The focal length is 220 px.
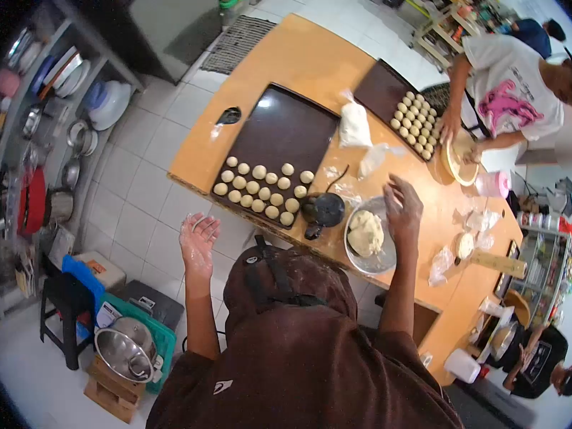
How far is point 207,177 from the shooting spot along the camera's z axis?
1.848ft

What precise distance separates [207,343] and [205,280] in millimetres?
129

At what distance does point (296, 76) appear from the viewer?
57.2 cm

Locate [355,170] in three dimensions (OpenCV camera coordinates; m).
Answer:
(0.209, -0.135, 0.635)

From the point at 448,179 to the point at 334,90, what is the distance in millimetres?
566

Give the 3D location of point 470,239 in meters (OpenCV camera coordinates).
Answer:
(0.789, 0.102, 0.697)

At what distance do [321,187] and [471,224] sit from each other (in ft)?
2.31

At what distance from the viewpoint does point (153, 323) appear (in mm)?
897

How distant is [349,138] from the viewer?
601 mm

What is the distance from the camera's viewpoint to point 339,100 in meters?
0.58

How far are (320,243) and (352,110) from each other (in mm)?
406

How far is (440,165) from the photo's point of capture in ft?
2.23

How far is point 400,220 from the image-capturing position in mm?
375

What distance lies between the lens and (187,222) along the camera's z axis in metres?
0.42

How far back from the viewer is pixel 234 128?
56.2cm

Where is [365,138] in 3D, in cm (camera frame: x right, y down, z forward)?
(23.5, -22.9, 60.0)

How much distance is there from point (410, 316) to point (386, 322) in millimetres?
52
